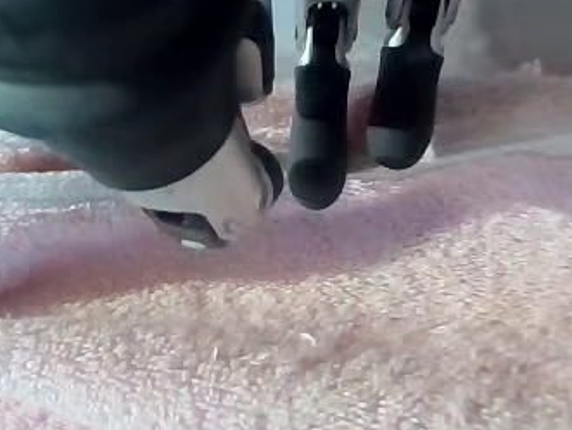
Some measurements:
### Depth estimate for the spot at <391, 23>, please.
12.5 cm.

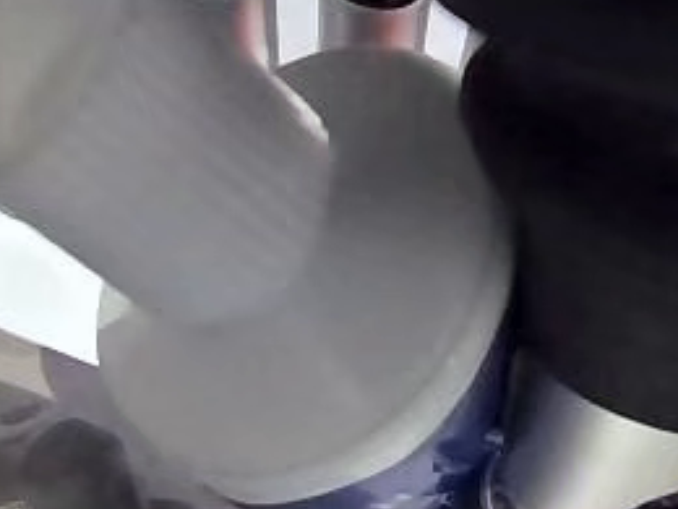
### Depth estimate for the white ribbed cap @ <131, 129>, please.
6.9 cm.

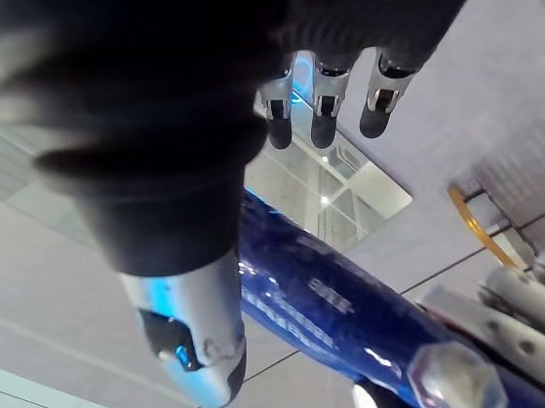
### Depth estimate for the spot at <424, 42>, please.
8.2 cm.

